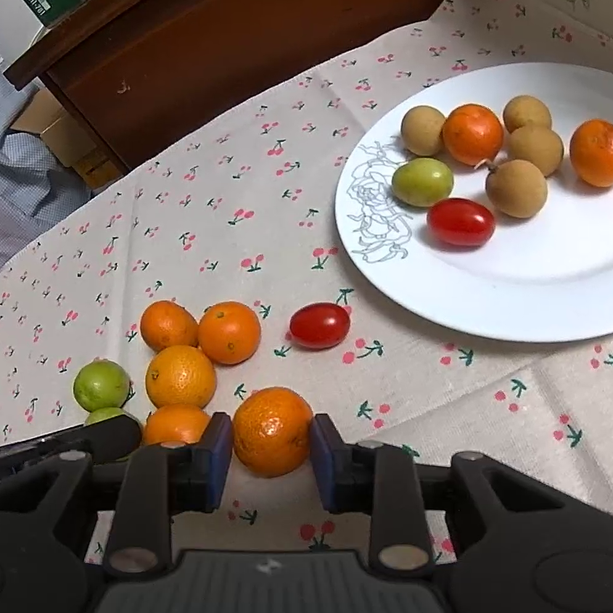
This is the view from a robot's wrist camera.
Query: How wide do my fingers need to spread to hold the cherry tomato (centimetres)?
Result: 2.7 cm.
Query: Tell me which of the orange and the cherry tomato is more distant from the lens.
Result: The cherry tomato.
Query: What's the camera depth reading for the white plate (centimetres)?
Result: 15.3 cm.
